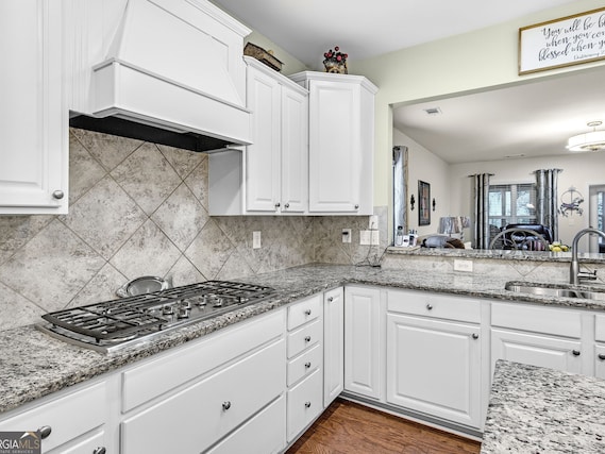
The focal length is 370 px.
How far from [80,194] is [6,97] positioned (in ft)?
1.85

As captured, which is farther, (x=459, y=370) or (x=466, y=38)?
(x=466, y=38)

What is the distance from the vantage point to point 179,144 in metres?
2.05

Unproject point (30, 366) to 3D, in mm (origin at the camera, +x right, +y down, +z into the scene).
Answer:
(-769, 394, 1067)

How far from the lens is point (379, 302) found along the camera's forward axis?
2.35 metres

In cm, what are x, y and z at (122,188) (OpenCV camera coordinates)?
(-86, -18, 180)

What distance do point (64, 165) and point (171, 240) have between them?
32.9 inches

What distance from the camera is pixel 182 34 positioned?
1.66 meters

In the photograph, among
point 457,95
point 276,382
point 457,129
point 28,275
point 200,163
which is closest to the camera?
point 28,275

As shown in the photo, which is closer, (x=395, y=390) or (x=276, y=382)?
(x=276, y=382)

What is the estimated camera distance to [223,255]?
7.79 ft

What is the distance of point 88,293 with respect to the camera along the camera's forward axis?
5.49 feet

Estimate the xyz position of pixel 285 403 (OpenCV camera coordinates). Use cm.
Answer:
(-9, 91, 190)

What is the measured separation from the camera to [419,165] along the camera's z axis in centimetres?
643

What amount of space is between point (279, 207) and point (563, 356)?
5.75ft

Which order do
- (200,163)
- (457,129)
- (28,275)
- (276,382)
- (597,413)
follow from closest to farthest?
(597,413) → (28,275) → (276,382) → (200,163) → (457,129)

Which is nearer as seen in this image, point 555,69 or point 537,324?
point 537,324

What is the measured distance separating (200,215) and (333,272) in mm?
1040

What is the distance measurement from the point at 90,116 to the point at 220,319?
91 cm

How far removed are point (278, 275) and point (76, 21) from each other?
1778 mm

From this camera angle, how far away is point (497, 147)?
21.8 feet

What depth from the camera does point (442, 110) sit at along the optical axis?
172 inches

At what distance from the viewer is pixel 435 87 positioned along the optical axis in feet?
8.94
